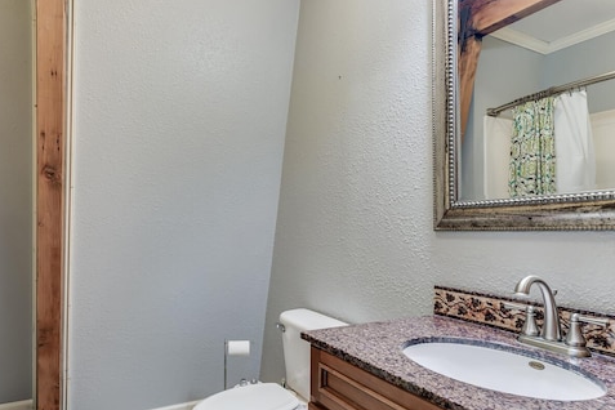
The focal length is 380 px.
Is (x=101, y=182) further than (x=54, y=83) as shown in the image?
Yes

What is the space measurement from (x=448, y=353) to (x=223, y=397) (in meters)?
0.97

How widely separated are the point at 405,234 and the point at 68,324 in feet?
5.42

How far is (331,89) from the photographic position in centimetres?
195

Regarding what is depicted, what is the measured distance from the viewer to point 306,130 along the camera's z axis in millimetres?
2127

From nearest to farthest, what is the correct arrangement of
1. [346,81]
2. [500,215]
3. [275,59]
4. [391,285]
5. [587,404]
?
[587,404] < [500,215] < [391,285] < [346,81] < [275,59]

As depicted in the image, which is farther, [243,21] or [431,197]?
[243,21]

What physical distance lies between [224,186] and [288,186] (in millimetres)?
372

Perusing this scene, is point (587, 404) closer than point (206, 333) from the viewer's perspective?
Yes

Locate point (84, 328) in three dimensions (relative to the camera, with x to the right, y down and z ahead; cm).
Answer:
(-114, 63, 181)

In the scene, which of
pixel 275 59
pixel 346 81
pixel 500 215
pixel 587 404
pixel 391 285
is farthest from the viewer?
pixel 275 59

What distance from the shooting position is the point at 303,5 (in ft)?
7.28

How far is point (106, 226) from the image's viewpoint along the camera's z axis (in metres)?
1.84

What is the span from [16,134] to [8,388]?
4.37 ft

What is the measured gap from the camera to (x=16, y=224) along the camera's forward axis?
6.04 ft

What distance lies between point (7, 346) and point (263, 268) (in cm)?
145

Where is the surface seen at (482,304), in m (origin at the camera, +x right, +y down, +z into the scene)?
(0.54, 0.32, 1.25)

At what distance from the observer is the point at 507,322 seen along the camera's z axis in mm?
1181

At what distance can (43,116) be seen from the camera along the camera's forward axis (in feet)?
4.70

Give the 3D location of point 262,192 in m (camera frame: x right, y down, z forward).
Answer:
(-0.28, -0.07, 2.28)

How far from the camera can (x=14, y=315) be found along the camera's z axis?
1.83 m

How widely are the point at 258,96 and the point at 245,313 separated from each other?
1287 mm

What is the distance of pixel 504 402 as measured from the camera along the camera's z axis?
27.7 inches
